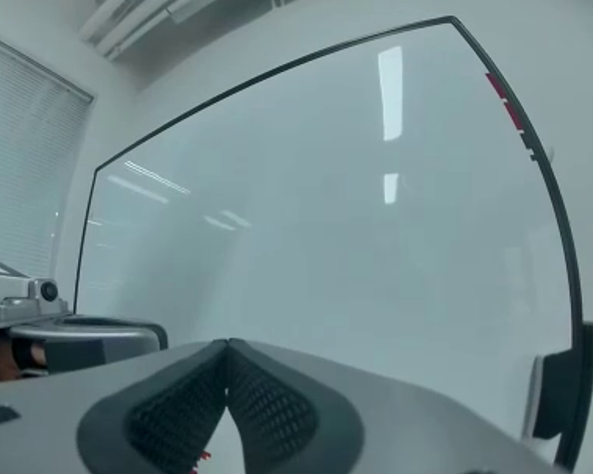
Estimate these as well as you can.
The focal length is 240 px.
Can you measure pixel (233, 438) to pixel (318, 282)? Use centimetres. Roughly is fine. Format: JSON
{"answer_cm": 30}

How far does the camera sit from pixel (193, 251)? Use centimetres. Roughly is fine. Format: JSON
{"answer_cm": 45}

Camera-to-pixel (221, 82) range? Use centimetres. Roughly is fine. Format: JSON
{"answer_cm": 96}

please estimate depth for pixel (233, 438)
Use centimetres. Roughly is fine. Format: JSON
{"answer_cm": 33}

